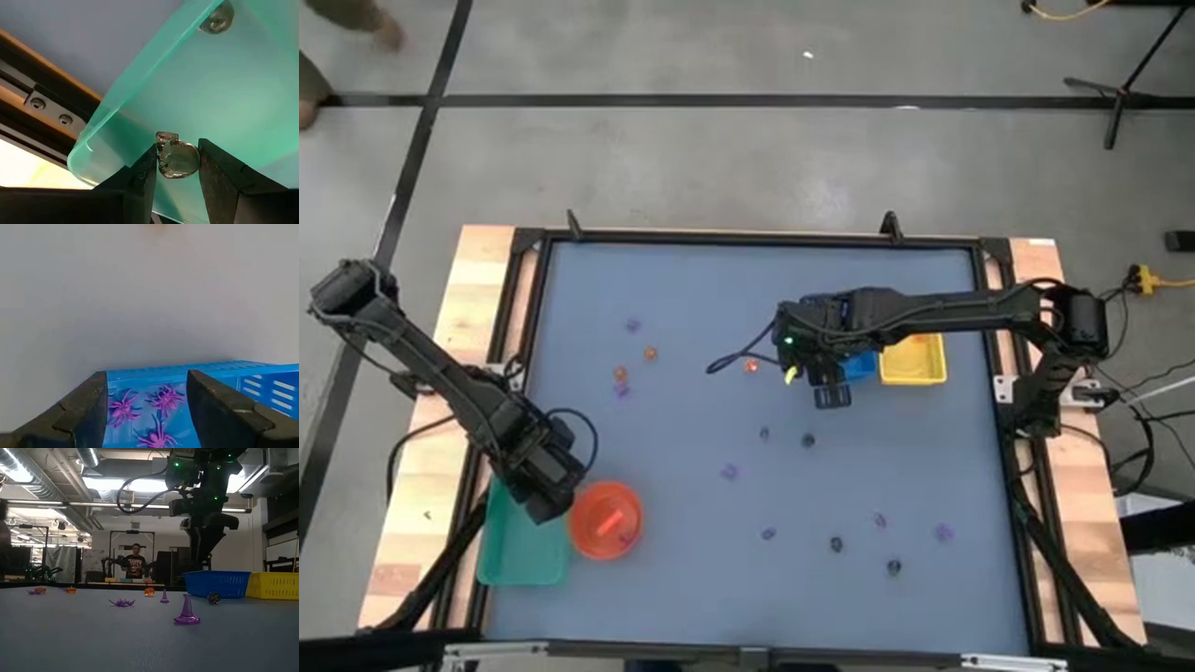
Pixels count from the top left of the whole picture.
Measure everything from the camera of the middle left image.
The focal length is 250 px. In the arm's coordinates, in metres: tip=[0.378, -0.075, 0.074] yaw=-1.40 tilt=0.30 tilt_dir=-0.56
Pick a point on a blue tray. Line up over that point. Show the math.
Blue tray: at (277, 389)
Spot straight below the gripper: (131, 371)
Offset right in the image ≈ 0.114 m
Offset up in the image ≈ -0.024 m
Image right, in the arm's axes = (cos(yaw), sin(yaw)) = (cos(-1.40), sin(-1.40)) = (0.170, -0.985)
Image up, in the arm's axes = (-sin(yaw), cos(yaw)) = (0.985, 0.170)
Move = offset right * image right + offset up * image up = 0.114 * (0.170, -0.985) + (-0.024) * (0.985, 0.170) = (-0.004, -0.116) m
Target = tip + move = (0.378, -0.075) + (-0.004, -0.116) = (0.374, -0.191) m
Distance to move = sqrt((-0.004)^2 + (-0.116)^2) = 0.116 m
Lined up before the move (within 0.02 m)? 0.116 >= 0.02, so no
